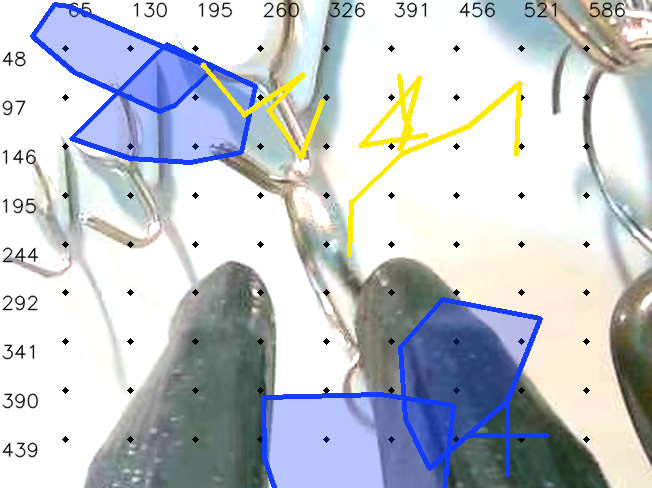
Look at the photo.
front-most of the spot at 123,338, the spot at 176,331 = the spot at 176,331
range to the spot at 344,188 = 13.2 cm
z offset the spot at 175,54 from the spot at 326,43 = 2.5 cm
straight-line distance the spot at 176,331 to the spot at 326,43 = 6.1 cm
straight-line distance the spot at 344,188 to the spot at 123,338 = 13.0 cm
